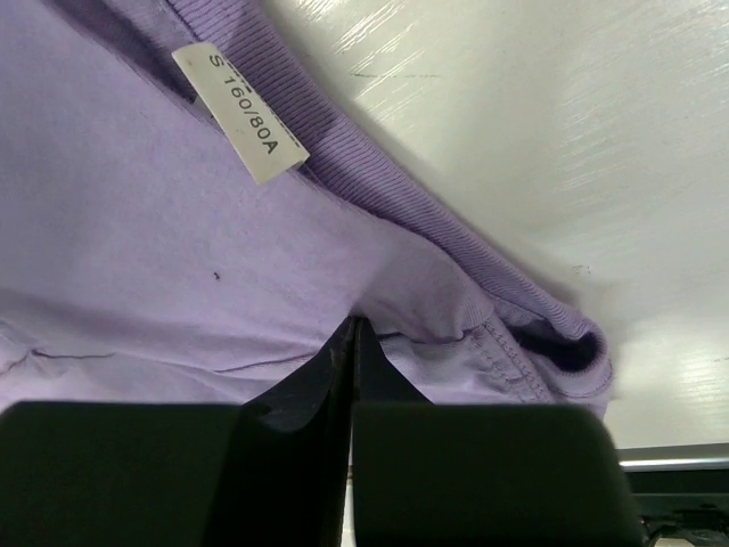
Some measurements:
(1) What's the depth of the surface at x=505, y=221 in this frame?
a) 2.4 inches
b) 4.1 inches
Solution: b
(2) Is the surface at x=283, y=149 in excess of 2 inches from the lens?
a) No
b) Yes
Solution: b
(3) Could you figure out which of the surface at x=514, y=219 and the surface at x=186, y=295 is farther away?
a) the surface at x=514, y=219
b) the surface at x=186, y=295
Solution: b
(4) How far does the surface at x=227, y=46 lie from the point of view of this shot?
a) 1.6 inches
b) 3.2 inches
Solution: b
